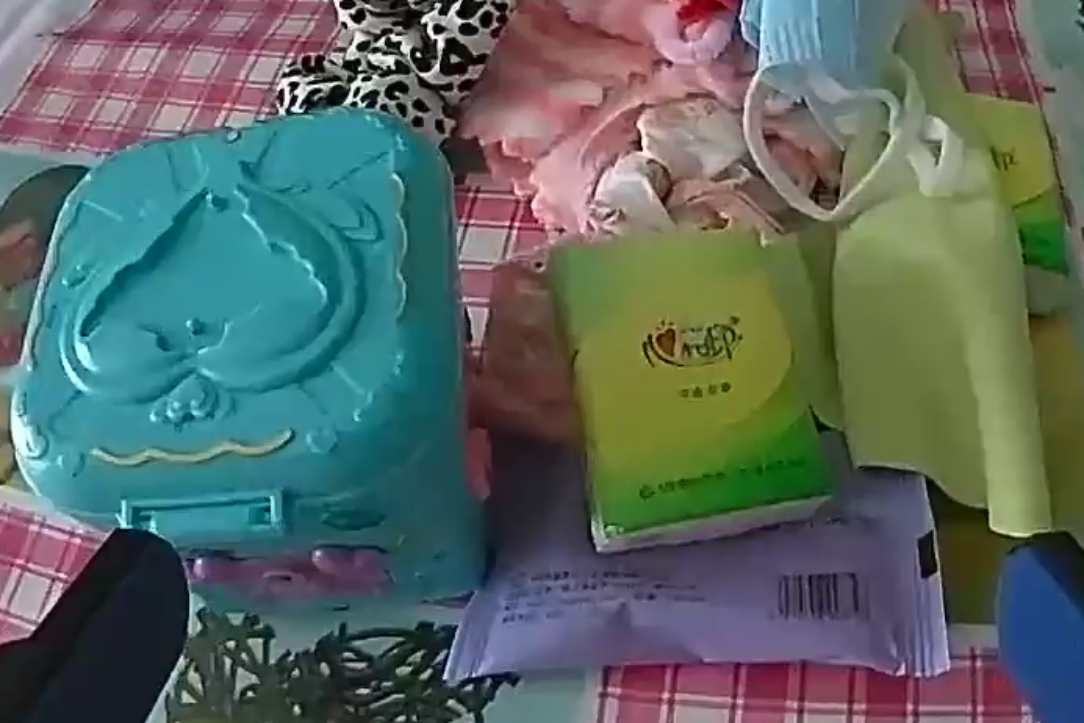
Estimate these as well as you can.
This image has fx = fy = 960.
If a gradient fades the image to black at its top edge, which of the leopard-print scrunchie at (419, 3) or the green tissue pack at (693, 387) would be dimmed more?

The leopard-print scrunchie

If this photo were flipped top to bottom, which half would the part of the green cloth at (936, 316) appear in, right or left?

Right

A rangefinder aimed at the green tissue pack at (693, 387) accidentally measured the leopard-print scrunchie at (419, 3) instead. Is the resulting reading for the green tissue pack at (693, 387) too high or too low?

Too high

Which of the green tissue pack at (693, 387) or the leopard-print scrunchie at (419, 3) would a wiper moving upward from the image's bottom border reach sooner?

The green tissue pack

In an unmirrored copy of the camera image, which side of the leopard-print scrunchie at (419, 3) would the green tissue pack at (693, 387) appear on: right or left?

Right

